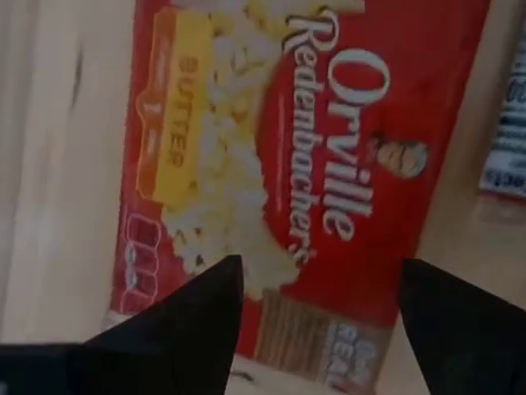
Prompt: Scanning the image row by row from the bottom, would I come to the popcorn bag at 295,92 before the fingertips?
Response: No.

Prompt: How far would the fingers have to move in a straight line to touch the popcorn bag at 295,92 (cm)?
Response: Measured from the fingertips, the popcorn bag at 295,92 is 5.2 cm away.

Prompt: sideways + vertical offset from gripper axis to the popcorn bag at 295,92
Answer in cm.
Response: To line the gripper up with the popcorn bag at 295,92 in its own frame, it should move 0.9 cm left and 5.0 cm up.

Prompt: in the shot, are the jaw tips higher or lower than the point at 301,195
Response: In the shot, the jaw tips appear lower than the point at 301,195.

